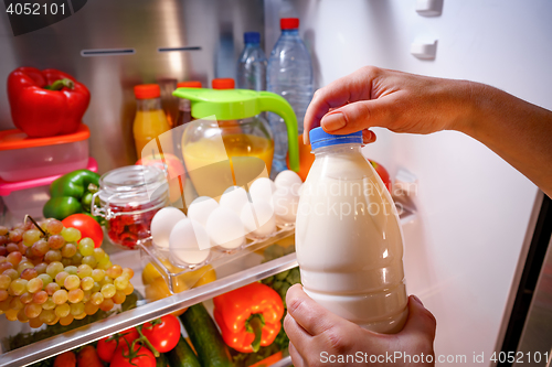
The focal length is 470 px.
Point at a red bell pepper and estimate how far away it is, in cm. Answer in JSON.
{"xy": [45, 101], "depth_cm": 64.8}
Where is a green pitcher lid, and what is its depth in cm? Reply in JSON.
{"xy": [243, 109], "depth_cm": 64.1}
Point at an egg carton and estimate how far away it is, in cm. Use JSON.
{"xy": [212, 260], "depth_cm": 57.3}
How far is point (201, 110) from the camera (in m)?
0.647
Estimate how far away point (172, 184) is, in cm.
63.8
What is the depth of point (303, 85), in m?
0.841
